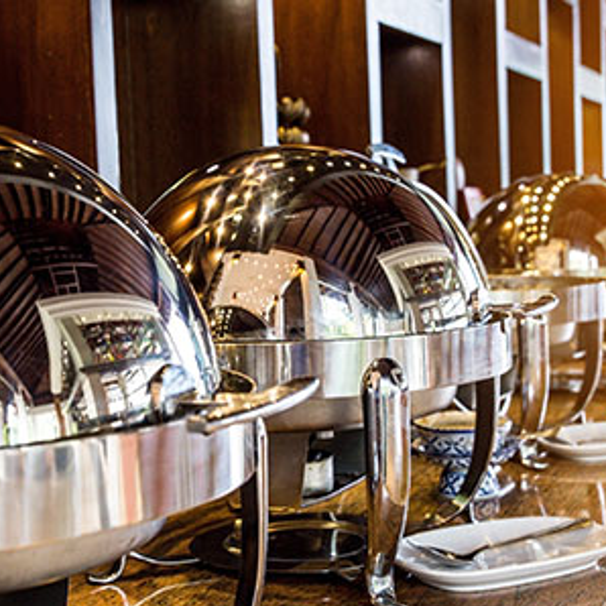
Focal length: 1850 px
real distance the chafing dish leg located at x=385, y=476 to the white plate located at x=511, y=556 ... 25 cm
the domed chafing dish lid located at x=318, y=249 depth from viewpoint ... 196 cm
